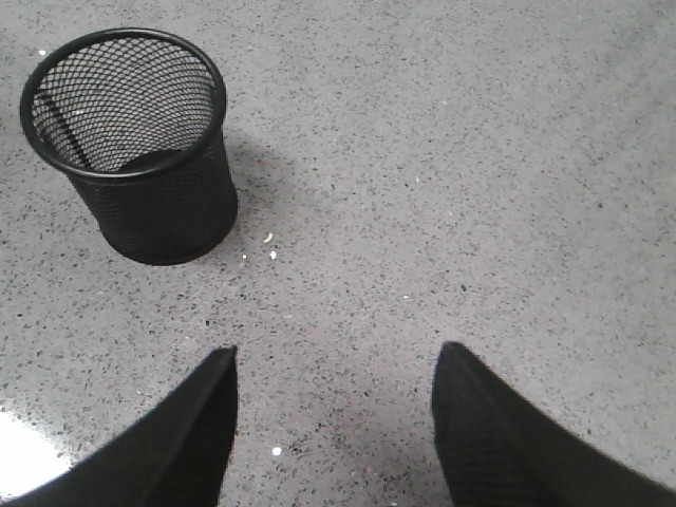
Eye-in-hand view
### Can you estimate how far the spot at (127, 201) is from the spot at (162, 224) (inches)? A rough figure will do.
Around 1 in.

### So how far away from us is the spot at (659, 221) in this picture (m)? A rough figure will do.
It's roughly 0.35 m from the lens.

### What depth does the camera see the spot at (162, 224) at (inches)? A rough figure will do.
I'd say 11 in.

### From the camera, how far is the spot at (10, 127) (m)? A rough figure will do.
Close to 0.34 m.

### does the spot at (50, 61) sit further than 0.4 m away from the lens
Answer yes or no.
no

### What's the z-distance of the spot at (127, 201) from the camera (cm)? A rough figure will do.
24 cm or so.

